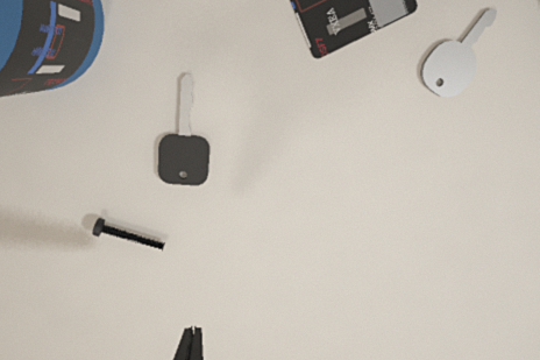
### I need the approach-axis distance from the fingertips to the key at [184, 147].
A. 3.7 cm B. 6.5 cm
B. 6.5 cm

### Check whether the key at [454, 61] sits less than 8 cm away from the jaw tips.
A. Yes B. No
B. No

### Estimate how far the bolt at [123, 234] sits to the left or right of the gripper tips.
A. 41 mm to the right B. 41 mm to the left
B. 41 mm to the left

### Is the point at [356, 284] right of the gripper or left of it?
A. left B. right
B. right

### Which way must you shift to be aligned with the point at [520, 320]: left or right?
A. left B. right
B. right

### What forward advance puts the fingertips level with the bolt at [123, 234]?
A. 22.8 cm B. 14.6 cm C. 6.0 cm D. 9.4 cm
C. 6.0 cm

